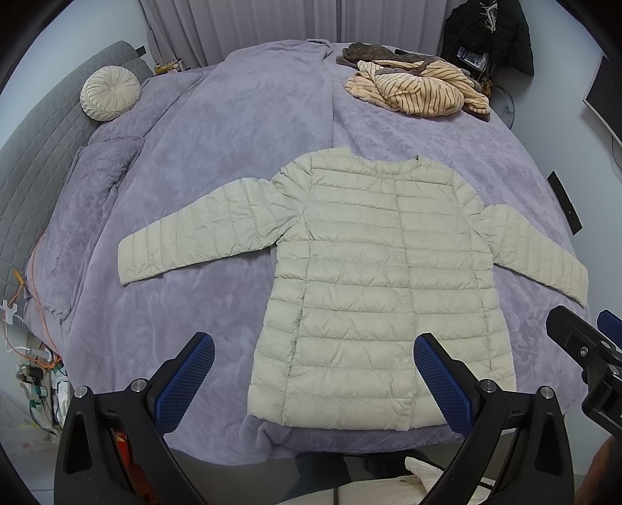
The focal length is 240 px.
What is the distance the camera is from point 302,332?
1.059ft

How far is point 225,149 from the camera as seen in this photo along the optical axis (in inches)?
21.40

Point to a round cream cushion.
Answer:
(109, 93)

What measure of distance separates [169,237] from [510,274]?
713 millimetres

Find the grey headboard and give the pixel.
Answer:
(30, 147)

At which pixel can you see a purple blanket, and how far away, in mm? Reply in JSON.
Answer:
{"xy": [218, 128], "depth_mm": 590}

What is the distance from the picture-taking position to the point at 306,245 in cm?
40.0

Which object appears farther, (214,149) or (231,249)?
(214,149)

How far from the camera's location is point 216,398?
1.045 feet

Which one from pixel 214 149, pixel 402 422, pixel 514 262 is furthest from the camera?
pixel 214 149

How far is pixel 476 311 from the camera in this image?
0.33 m

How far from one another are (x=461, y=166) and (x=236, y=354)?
67.1 centimetres

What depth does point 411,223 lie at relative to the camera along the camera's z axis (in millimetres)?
430

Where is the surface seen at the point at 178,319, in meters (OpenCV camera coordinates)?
(-0.238, 0.097, 0.368)

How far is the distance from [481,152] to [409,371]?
64.3cm

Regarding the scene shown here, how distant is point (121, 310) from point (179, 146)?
1.634ft

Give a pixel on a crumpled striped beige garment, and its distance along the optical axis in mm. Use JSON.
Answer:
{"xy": [420, 91], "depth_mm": 538}

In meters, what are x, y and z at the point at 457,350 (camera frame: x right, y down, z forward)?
(0.225, 0.135, 0.307)

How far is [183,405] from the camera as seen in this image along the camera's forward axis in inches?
2.92

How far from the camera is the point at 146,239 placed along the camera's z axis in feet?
1.40

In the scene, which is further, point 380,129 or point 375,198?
point 380,129

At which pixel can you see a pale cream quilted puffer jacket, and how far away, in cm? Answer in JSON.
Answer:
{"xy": [373, 280], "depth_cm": 36.3}
